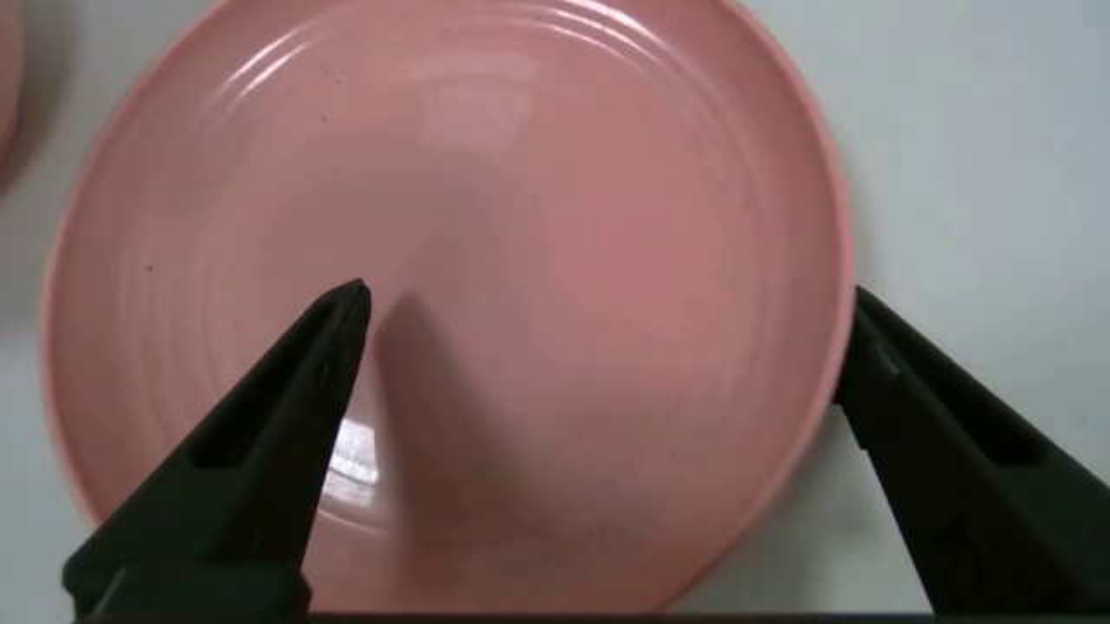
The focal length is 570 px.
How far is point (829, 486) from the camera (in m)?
0.111
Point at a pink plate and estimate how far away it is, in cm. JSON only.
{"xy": [519, 191], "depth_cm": 13.4}
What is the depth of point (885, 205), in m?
0.119
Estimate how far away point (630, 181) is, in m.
0.130
